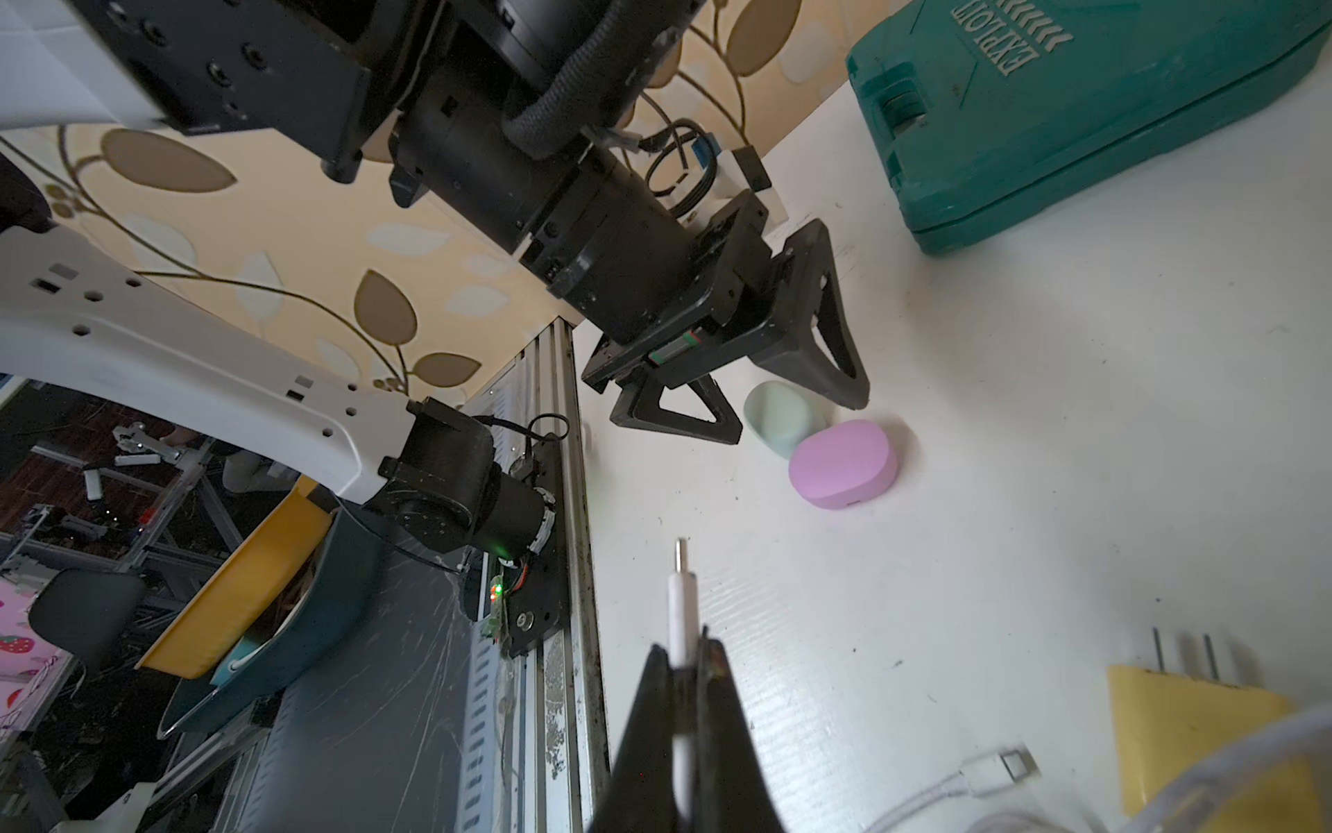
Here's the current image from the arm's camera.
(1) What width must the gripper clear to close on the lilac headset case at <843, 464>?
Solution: 6 cm wide.
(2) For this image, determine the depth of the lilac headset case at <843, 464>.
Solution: Its depth is about 27 cm.
